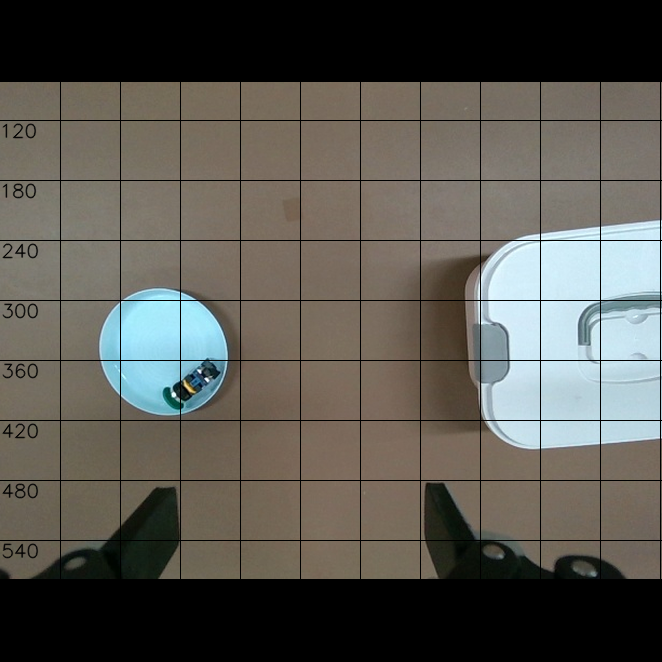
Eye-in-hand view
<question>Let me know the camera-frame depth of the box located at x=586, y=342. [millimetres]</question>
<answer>439</answer>
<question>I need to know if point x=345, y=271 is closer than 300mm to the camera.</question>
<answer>no</answer>
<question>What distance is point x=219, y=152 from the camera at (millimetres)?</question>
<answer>567</answer>
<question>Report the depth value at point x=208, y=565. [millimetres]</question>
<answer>664</answer>
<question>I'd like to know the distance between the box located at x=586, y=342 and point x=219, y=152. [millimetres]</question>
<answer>508</answer>
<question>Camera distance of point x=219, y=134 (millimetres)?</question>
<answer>564</answer>
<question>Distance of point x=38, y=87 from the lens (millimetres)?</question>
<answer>560</answer>
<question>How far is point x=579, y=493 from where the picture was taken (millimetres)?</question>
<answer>632</answer>
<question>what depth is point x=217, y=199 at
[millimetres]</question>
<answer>577</answer>
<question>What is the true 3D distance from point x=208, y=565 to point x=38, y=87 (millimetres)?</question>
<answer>736</answer>
